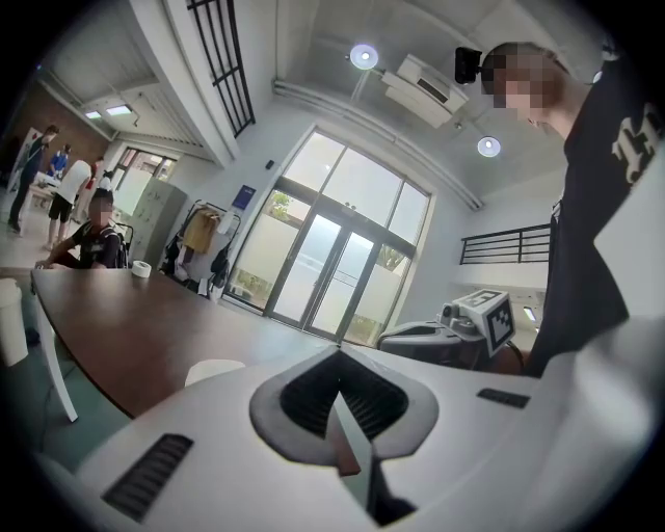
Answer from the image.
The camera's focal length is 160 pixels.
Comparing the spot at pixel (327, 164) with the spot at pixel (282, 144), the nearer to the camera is the spot at pixel (282, 144).
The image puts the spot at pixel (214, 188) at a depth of 2.41 m.
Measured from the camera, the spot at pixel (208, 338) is 0.49 m away.
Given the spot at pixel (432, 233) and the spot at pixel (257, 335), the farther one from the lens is the spot at pixel (432, 233).
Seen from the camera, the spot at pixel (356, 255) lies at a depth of 3.30 m.
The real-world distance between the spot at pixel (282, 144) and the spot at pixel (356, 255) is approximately 2.86 m.
